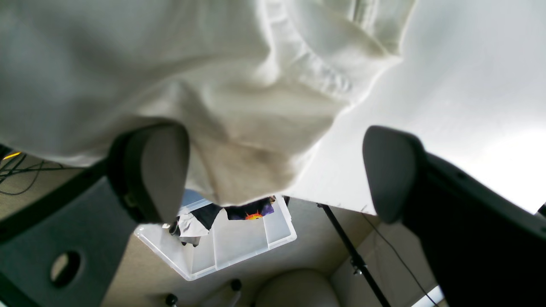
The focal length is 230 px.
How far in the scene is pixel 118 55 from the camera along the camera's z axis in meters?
0.11

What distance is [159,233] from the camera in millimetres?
873

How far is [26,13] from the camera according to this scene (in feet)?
0.30

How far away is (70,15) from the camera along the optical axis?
0.314 feet

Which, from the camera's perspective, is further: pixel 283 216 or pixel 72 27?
pixel 283 216

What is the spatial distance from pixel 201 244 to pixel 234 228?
0.17m

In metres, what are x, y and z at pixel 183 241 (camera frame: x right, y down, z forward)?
(-0.386, 0.375, 1.002)

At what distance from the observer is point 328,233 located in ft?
5.53

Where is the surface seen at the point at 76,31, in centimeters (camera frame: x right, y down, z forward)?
(-8.4, -5.2, 9.9)

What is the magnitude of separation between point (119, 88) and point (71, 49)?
0.077ft

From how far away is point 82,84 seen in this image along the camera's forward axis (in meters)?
0.11

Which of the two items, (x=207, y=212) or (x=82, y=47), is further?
(x=207, y=212)

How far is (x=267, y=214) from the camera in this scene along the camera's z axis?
3.468ft

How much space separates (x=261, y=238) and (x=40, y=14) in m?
1.03

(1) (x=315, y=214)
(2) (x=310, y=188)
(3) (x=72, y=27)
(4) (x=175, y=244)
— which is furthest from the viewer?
(1) (x=315, y=214)

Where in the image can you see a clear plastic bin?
(222,247)

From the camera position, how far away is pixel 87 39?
10.1cm

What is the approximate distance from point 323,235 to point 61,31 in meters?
1.77
